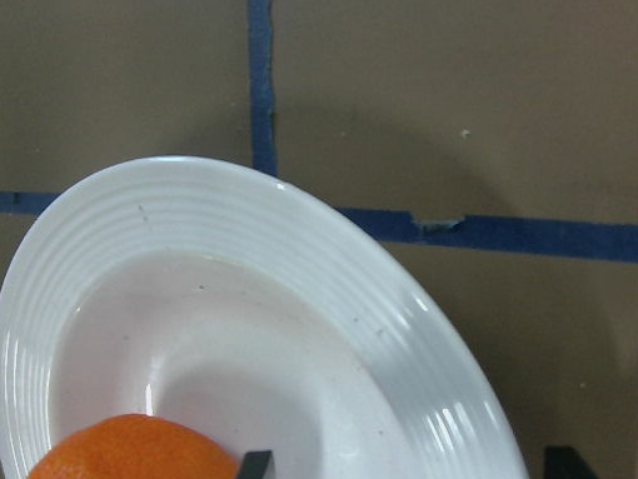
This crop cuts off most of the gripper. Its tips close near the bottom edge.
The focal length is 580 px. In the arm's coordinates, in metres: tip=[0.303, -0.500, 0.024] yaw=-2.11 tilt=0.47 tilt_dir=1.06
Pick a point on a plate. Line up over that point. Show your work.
Plate: at (190, 292)
Going straight down, the gripper lands at: (407, 472)
Error right in the image ≈ -0.084 m
Error up in the image ≈ 0.044 m
Image right, in the arm's axes = (cos(yaw), sin(yaw)) = (cos(-2.11), sin(-2.11)) = (-0.513, -0.858)
Image up, in the arm's axes = (-sin(yaw), cos(yaw)) = (0.858, -0.513)
Move = error right × image right + error up × image up = -0.084 × (-0.513, -0.858) + 0.044 × (0.858, -0.513) = (0.081, 0.050) m
New position = tip + move = (0.303, -0.500) + (0.081, 0.050) = (0.384, -0.450) m
Distance to move = √(0.081² + 0.050²) = 0.095 m
Lined up already (within 0.02 m)? 0.095 ≥ 0.02, so no
